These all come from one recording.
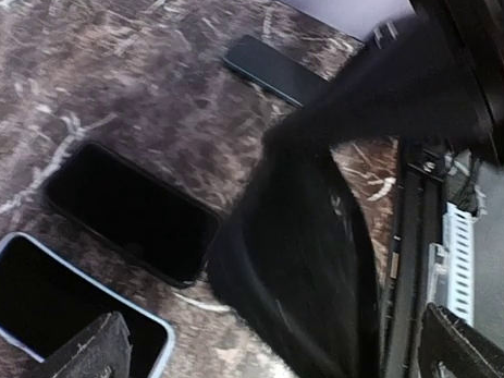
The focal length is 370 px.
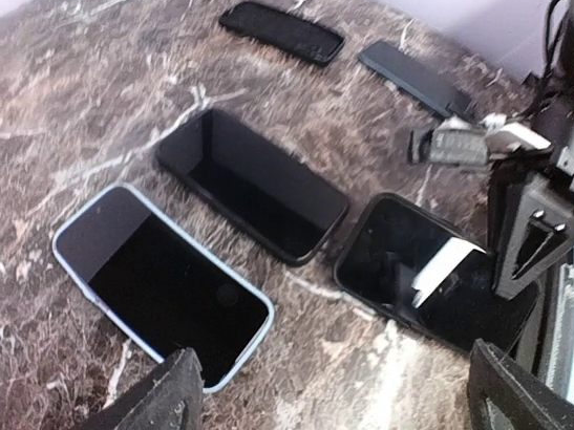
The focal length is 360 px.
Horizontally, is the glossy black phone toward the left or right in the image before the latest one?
Left
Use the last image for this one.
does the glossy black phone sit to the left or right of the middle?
Right
